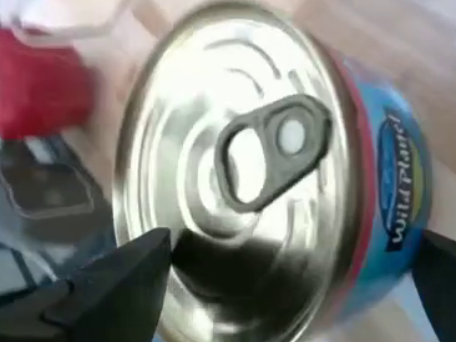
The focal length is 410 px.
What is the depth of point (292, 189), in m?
0.092
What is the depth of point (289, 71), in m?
0.091
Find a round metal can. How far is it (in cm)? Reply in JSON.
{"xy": [273, 165], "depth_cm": 9.2}
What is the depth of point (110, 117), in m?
0.248
